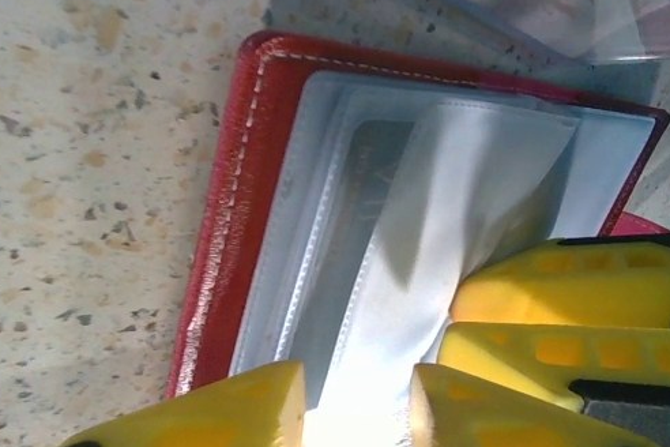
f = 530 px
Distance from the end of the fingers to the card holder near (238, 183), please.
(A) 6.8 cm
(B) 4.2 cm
B

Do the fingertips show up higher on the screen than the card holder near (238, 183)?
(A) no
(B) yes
A

